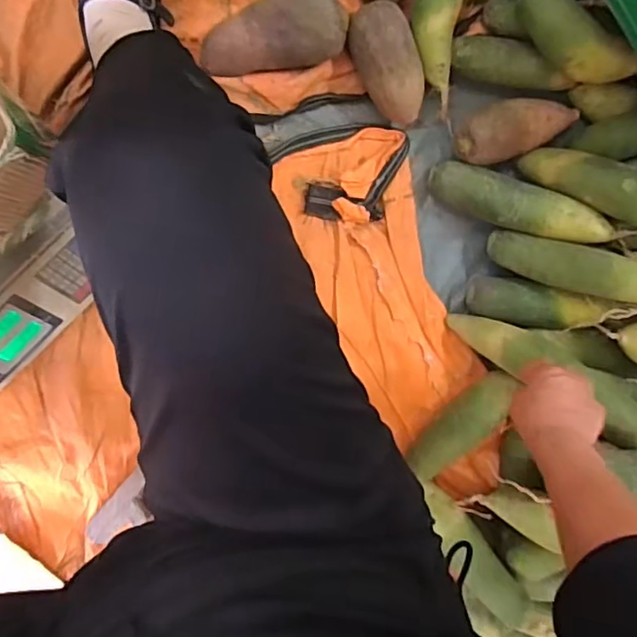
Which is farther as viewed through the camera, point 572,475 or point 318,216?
point 318,216

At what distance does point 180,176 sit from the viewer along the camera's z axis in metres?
0.282

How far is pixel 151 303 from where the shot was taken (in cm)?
29.5

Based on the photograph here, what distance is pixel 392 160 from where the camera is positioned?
709 millimetres

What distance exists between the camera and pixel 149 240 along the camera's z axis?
0.937 ft

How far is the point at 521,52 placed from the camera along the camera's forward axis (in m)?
0.673

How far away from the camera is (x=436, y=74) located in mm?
665

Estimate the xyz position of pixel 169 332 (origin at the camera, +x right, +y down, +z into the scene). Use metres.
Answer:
(-0.082, 0.007, 0.305)

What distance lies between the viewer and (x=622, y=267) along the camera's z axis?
0.645 m

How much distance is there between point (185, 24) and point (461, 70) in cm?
34.0

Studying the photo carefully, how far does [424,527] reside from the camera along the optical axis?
17.15 inches

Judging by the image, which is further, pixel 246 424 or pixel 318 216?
pixel 318 216

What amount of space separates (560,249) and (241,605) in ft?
1.730

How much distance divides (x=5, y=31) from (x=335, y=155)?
40.6 cm

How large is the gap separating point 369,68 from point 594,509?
49.5 cm

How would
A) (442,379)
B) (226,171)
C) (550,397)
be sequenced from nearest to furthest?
(226,171) < (550,397) < (442,379)

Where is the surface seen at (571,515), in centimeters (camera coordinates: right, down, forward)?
(17.4, 13.4, 42.0)

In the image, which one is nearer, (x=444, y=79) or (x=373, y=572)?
(x=373, y=572)

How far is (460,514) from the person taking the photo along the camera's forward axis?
749 mm

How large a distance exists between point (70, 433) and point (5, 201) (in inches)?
15.53

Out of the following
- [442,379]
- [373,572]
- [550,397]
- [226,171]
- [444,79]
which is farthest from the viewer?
[442,379]

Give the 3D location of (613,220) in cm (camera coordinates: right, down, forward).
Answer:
(34.6, -11.9, 68.0)

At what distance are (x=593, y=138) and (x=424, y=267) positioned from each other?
26.7 cm
